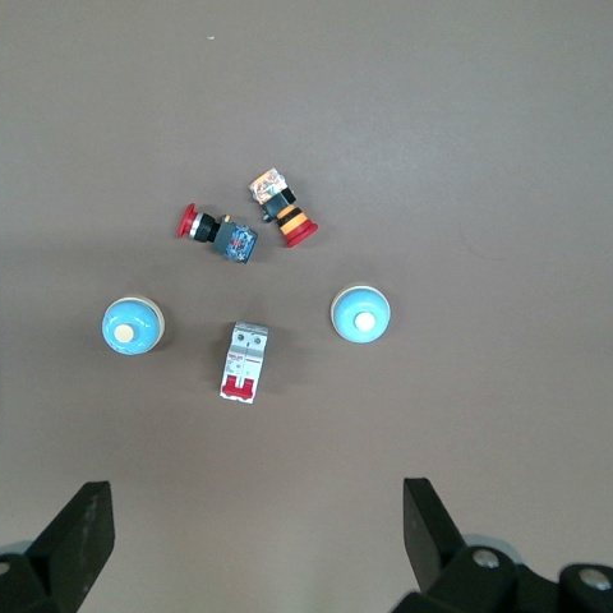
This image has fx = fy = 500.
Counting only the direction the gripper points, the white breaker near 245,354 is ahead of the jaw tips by 33.5 cm.
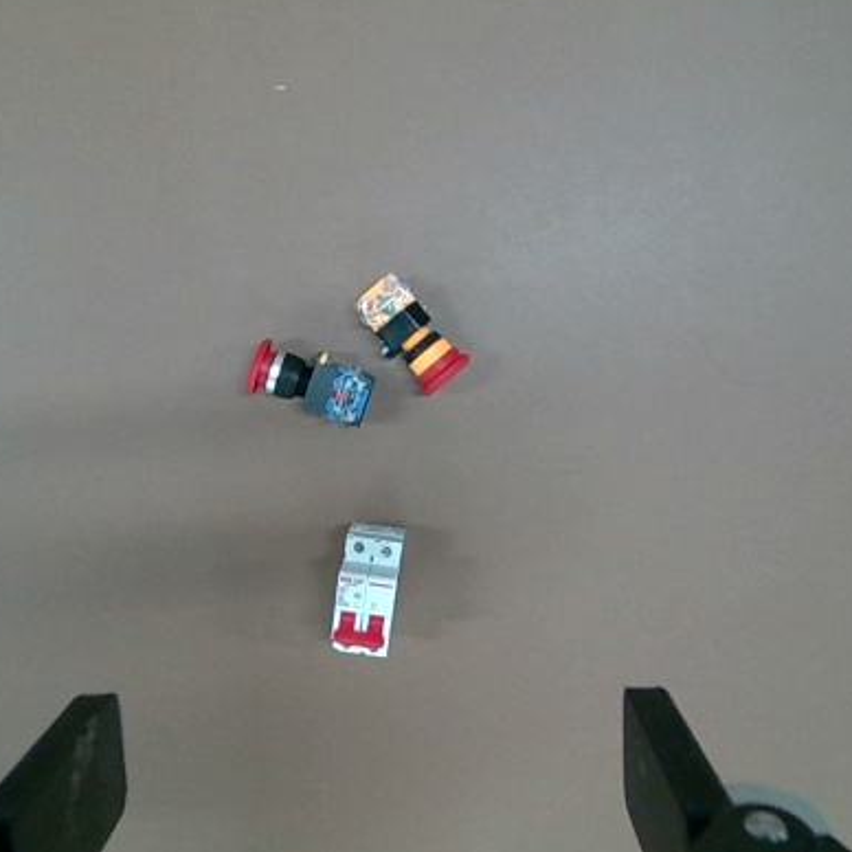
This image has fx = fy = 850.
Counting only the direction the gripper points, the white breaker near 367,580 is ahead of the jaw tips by 34.6 cm.
